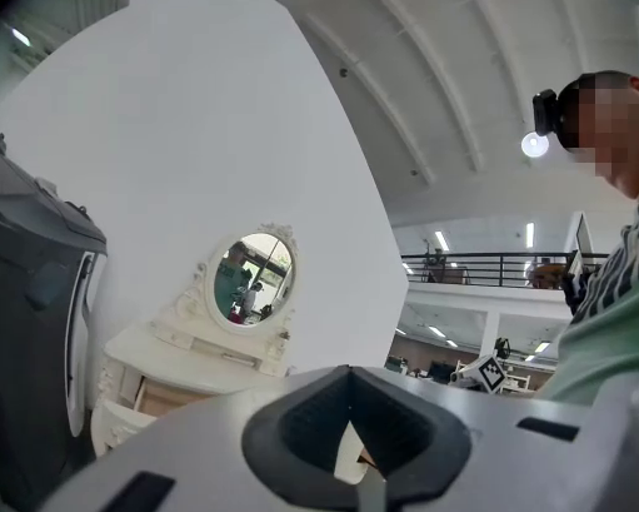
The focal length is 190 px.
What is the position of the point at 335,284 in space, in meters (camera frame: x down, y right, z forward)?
(0.226, 0.126, 1.468)

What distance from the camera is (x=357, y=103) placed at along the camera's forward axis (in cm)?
409.0

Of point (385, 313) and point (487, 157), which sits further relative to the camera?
point (487, 157)

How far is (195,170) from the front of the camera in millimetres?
938

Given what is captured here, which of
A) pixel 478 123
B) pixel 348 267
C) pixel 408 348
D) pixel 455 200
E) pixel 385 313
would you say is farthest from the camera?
pixel 408 348

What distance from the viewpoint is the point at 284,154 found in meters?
1.250

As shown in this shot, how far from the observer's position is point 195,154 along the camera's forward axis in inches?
36.76

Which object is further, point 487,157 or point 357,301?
point 487,157

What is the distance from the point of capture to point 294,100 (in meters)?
1.295

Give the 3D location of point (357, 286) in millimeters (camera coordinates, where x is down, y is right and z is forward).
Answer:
(263, 327, 1616)

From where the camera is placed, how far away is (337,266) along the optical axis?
148.8cm

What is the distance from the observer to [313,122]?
1.401 m

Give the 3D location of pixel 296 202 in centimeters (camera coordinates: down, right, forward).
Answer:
(-37.3, -15.9, 130.3)

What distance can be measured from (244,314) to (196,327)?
277 millimetres

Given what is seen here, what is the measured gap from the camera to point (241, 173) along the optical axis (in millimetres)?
1090

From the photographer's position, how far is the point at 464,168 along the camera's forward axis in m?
3.906

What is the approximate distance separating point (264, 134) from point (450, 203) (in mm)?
5184

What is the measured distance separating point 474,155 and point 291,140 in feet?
16.194

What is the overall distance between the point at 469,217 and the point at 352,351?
489.8 cm

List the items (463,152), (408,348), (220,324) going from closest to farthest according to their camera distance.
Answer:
(220,324) → (463,152) → (408,348)

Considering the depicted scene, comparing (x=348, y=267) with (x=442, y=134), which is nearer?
(x=348, y=267)

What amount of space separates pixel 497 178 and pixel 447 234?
2.115 metres

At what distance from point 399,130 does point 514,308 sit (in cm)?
468.4
